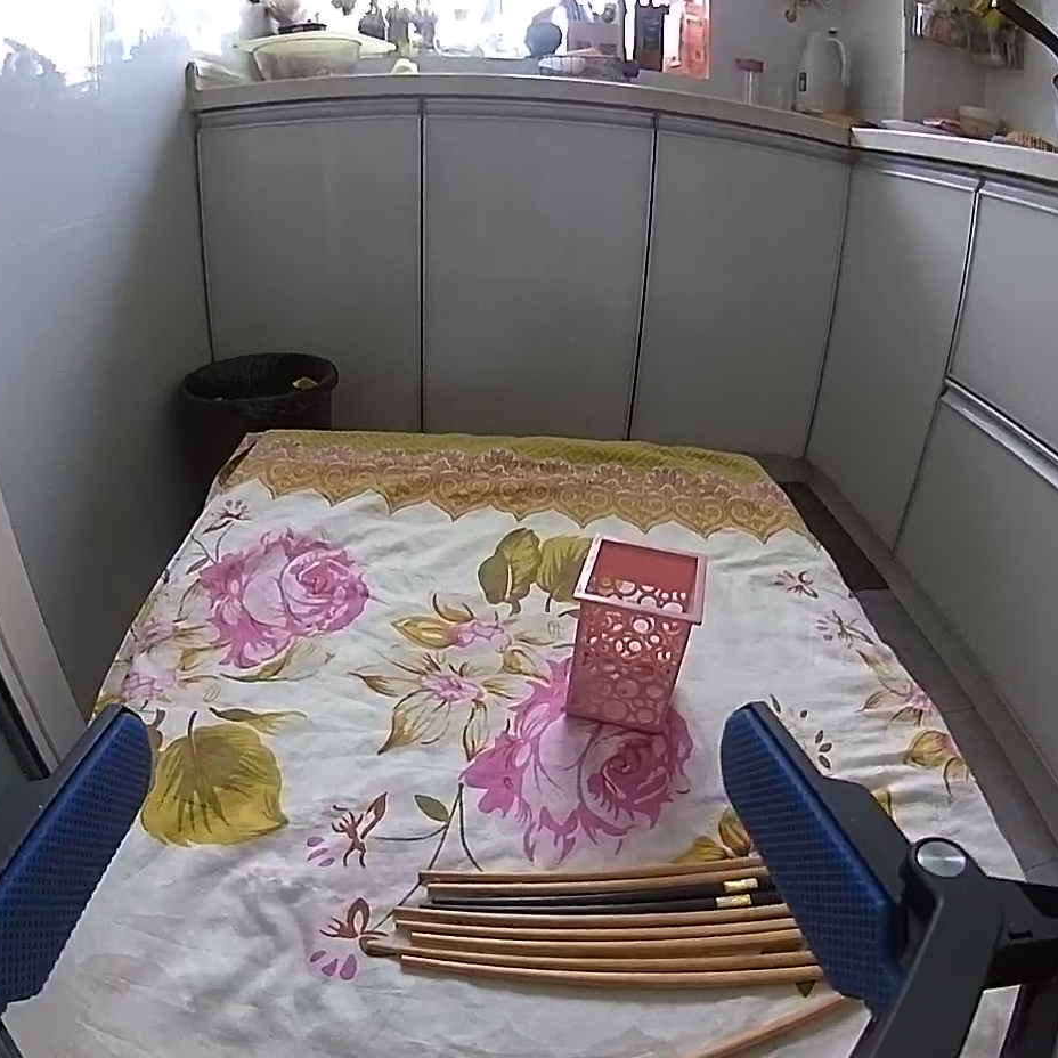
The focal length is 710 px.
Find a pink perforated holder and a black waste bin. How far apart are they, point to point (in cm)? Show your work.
Pink perforated holder: at (640, 597), depth ≈ 43.0 cm
Black waste bin: at (246, 407), depth ≈ 98.5 cm
Gap in the image plane ≈ 45.7 cm
Depth gap = 98.5 − 43.0 = 55.5 cm
Total distance = √(gap in the image plane² + depth gap²) = √(45.7² + 55.5²) = 71.9 cm
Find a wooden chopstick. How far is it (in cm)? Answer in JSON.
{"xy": [784, 1025], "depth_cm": 24.5}
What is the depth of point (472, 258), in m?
1.173
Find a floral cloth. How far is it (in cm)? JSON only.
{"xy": [341, 669], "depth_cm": 49.2}
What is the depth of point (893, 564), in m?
1.063
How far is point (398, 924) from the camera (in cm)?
31.8
